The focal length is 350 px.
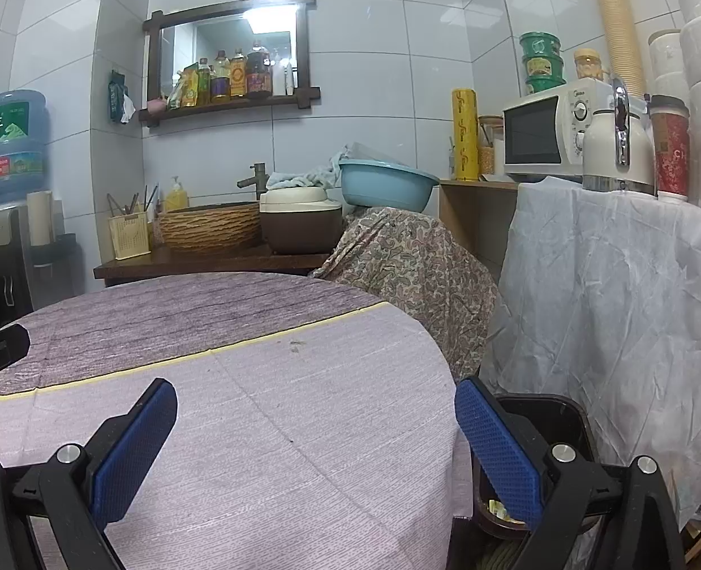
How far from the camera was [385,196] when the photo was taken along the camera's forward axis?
1.044 metres

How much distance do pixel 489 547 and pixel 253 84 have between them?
57.68 inches

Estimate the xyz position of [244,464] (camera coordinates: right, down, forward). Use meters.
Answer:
(-0.081, 0.143, 0.241)

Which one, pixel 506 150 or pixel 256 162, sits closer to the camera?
pixel 506 150

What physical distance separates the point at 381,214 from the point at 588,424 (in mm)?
761

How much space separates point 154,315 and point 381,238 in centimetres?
64.7

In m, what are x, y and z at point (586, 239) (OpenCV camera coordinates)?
(0.458, -0.084, 0.557)

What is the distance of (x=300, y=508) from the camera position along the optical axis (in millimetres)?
203

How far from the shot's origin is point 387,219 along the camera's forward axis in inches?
38.61

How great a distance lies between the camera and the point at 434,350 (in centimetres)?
42.8

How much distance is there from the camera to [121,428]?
6.7 cm

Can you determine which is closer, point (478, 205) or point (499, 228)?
point (499, 228)

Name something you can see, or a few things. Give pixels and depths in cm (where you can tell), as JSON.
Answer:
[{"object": "black trash bin", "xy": [541, 410], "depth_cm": 54.5}, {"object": "patterned cloth", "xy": [405, 266], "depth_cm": 100.4}, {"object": "microwave", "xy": [541, 133], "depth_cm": 79.4}, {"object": "white sheet", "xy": [626, 322]}]

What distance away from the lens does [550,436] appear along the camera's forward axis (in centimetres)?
53.8

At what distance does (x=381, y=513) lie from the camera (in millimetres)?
200

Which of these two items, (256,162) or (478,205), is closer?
(256,162)

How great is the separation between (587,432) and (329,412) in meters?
0.443

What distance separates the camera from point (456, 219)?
1.438 metres
